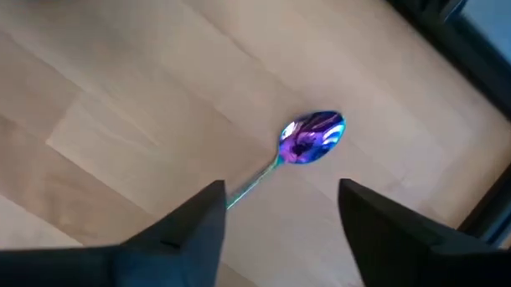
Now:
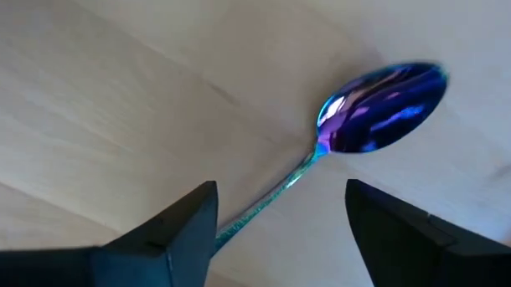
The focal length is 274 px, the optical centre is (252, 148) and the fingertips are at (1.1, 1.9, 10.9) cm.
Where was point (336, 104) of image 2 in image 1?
[290, 130]
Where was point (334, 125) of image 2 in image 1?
[288, 144]
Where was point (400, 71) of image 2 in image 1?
[322, 115]
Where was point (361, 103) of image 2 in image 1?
[302, 132]
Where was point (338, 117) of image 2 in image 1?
[289, 139]
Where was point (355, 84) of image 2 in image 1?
[299, 117]
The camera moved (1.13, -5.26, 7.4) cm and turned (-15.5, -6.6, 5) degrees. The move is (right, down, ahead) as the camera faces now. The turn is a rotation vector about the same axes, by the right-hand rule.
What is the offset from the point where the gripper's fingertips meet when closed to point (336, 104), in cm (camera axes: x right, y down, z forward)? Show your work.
In image 1: (290, 130)
Lens distortion: small
With the camera's turn undone = (290, 130) rotated by (15.5, 6.6, -5) degrees = (321, 46)
Shift in y = 46 - 104 = -58 px
Pixels from centre = 46 - 148 = -102 px
Depth = (focal length × move down - pixels from centre × move ahead) / shift = (274 × (-5.26) - (-102) × 7.4) / (-58) = (-1441.24 - (-754.8)) / (-58) = -686.44 / (-58) = 11.8 cm
Right of the camera = (x - centre x) × depth / focal length = (336 - 252) × 11.8 / 274 = 3.6 cm
Down from the camera = (y - centre y) × depth / focal length = (104 - 148) × 11.8 / 274 = -1.9 cm
Offset = (right, down, depth) - fingertips = (3.6, -1.9, 11.8) - (1.1, 1.9, 10.9) = (2.5, -3.8, 0.9) cm
Between the fingers? no
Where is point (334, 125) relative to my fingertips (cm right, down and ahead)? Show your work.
In image 1: (288, 144)
Lens distortion: small
With the camera's turn undone = (288, 144) rotated by (15.5, 6.6, -5) degrees = (319, 62)
Shift in y = 62 - 125 = -63 px
Pixels from centre = 62 - 148 = -86 px
Depth = (focal length × move down - pixels from centre × move ahead) / shift = (274 × (-5.26) - (-86) × 7.4) / (-63) = (-1441.24 - (-636.4)) / (-63) = -804.84 / (-63) = 12.8 cm
Right of the camera = (x - centre x) × depth / focal length = (334 - 252) × 12.8 / 274 = 3.8 cm
Down from the camera = (y - centre y) × depth / focal length = (125 - 148) × 12.8 / 274 = -1.1 cm
Offset = (right, down, depth) - fingertips = (3.8, -1.1, 12.8) - (1.1, 1.9, 10.9) = (2.7, -3.0, 1.9) cm
Between the fingers? no
